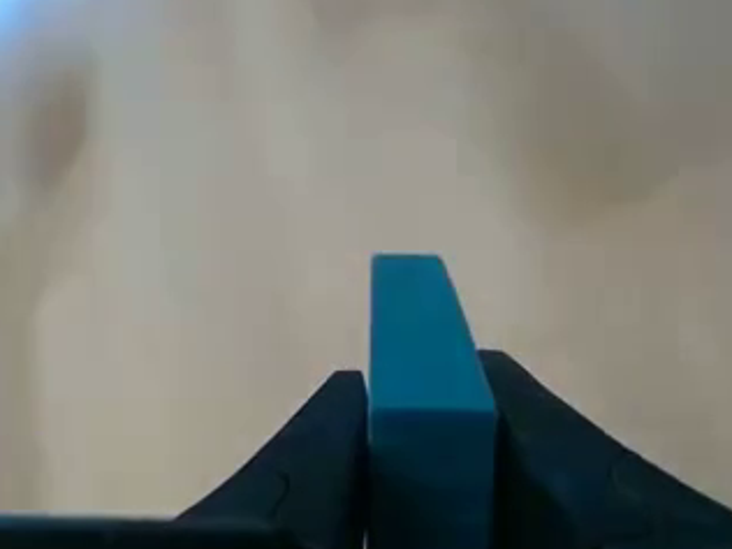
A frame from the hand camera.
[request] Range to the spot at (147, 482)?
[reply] 307 millimeters
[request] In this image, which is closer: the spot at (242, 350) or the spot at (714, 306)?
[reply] the spot at (714, 306)
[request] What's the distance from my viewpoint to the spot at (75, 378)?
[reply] 339 millimeters
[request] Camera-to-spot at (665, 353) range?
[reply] 249 millimeters
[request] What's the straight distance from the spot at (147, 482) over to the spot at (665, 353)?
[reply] 206 millimeters
